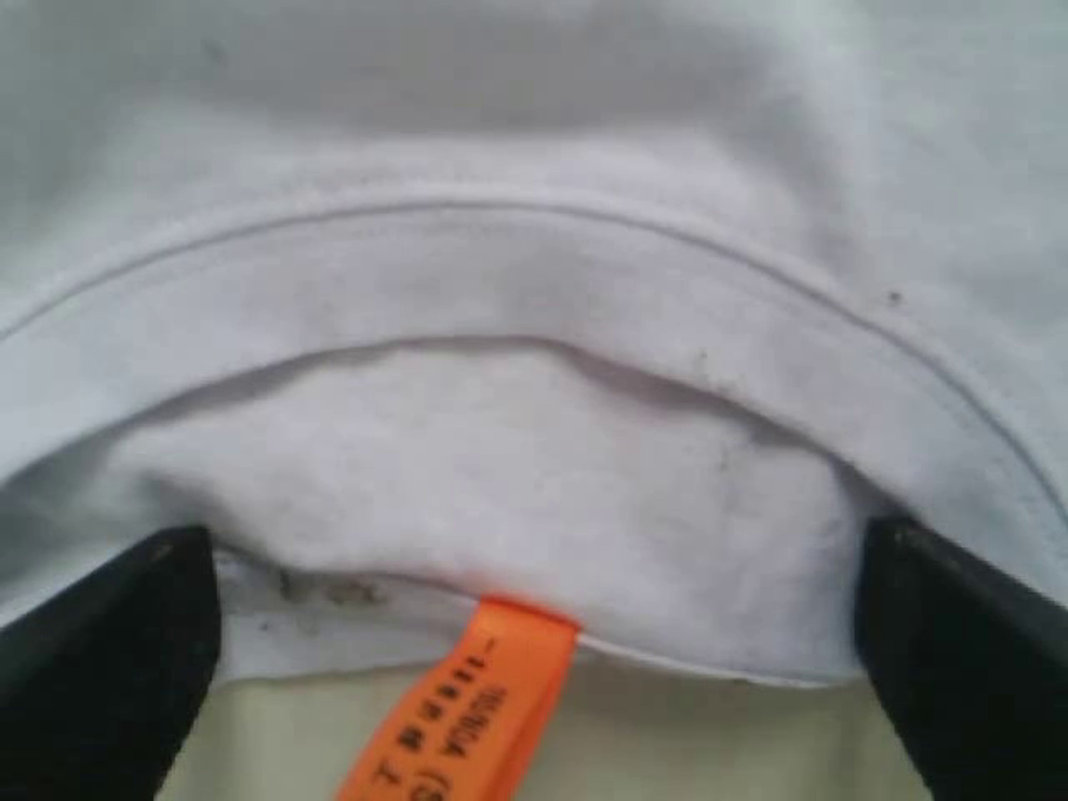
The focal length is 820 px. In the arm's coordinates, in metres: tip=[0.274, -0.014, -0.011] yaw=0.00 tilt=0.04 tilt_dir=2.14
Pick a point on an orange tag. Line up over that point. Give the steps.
Orange tag: pixel (459, 710)
Going straight down, the gripper lands at: (542, 582)
Offset right in the image ≈ -0.009 m
Offset up in the image ≈ 0.001 m
Image right, in the arm's axes = (cos(yaw), sin(yaw)) = (cos(0.00), sin(0.00)) = (1.000, 0.000)
Image up, in the arm's axes = (-sin(yaw), cos(yaw)) = (0.000, 1.000)
Move = offset right · image right + offset up · image up = -0.009 · (1.000, 0.000) + 0.001 · (0.000, 1.000) = (-0.009, 0.001) m
Goal = tip + move = (0.274, -0.014) + (-0.009, 0.001) = (0.265, -0.013) m
Length of the move = √((-0.009)² + 0.001²) = 0.009 m
Lined up before moving (within 0.02 m)? 0.009 < 0.02, so yes
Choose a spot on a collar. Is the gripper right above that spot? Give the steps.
Collar: pixel (503, 269)
Going straight down, the gripper lands at: (542, 582)
Offset right in the image ≈ -0.006 m
Offset up in the image ≈ 0.045 m
Image right, in the arm's axes = (cos(yaw), sin(yaw)) = (cos(0.00), sin(0.00)) = (1.000, 0.000)
Image up, in the arm's axes = (-sin(yaw), cos(yaw)) = (0.000, 1.000)
Move = offset right · image right + offset up · image up = -0.006 · (1.000, 0.000) + 0.045 · (0.000, 1.000) = (-0.006, 0.045) m
Goal = tip + move = (0.274, -0.014) + (-0.006, 0.045) = (0.268, 0.031) m
Length of the move = √((-0.006)² + 0.045²) = 0.045 m
Lined up (within 0.02 m)? 0.045 ≥ 0.02, so no
